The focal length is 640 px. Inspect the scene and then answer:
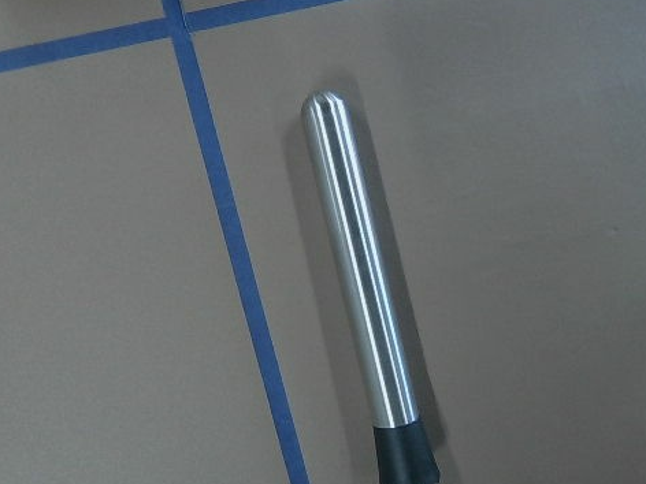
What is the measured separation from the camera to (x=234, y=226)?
0.330 meters

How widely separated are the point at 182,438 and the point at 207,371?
37mm

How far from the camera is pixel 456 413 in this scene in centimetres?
34.7

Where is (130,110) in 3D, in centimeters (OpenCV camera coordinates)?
(-9.6, -6.6, 32.2)

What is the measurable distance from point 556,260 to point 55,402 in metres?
0.275

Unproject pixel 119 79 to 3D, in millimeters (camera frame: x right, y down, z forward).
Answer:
(-101, -81, 321)

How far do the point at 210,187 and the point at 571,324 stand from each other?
0.697ft

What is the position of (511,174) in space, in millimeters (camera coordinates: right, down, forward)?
(103, -37, 347)

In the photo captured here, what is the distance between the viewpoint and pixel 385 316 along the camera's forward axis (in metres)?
0.324

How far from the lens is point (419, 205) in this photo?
342mm

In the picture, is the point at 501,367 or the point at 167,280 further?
the point at 501,367

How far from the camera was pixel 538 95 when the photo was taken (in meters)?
0.348

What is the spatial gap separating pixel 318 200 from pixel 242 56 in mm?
82

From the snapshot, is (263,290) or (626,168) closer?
(263,290)

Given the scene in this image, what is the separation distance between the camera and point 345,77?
1.099 feet

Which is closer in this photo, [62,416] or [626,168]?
[62,416]

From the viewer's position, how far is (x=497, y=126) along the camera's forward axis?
0.345 metres

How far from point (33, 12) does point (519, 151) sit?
10.15 inches

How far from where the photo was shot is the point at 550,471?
1.164 feet

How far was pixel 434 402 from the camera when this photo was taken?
34.6 centimetres

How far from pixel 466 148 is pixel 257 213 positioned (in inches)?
4.62
